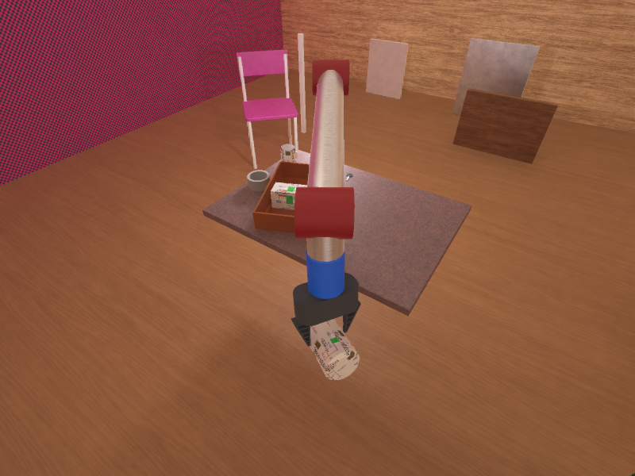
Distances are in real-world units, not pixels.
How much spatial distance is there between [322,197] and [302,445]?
4.260ft

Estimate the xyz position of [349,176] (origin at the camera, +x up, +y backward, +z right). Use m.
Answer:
(0.277, -1.570, 0.145)

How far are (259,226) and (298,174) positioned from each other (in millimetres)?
379

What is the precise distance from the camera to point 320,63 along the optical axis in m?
0.802

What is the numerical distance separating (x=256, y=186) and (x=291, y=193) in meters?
0.216

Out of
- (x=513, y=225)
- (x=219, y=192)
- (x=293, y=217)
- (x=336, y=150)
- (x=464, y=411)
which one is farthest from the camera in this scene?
(x=219, y=192)

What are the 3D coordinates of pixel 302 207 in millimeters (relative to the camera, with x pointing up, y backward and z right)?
(43, -495, -22)

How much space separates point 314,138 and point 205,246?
1879mm

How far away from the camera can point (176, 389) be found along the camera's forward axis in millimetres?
1607

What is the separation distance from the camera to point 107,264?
2.217 metres

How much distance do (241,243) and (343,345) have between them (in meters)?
1.830

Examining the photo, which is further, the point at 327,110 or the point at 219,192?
the point at 219,192

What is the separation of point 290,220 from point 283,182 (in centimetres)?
35.1

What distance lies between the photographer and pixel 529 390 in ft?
5.226

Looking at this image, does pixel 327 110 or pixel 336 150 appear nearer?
pixel 336 150

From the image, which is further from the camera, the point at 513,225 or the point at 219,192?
the point at 219,192

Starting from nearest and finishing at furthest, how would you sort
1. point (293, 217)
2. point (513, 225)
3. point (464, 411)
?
point (293, 217)
point (464, 411)
point (513, 225)

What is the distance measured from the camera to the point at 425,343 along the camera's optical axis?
5.830 ft

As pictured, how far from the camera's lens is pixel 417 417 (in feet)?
4.943

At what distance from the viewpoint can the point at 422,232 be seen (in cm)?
127.6

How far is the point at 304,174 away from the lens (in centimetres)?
154.7

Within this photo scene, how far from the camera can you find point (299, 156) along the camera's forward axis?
1718mm

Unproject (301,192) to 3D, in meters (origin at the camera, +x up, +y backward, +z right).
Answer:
(0.066, -0.507, -0.024)
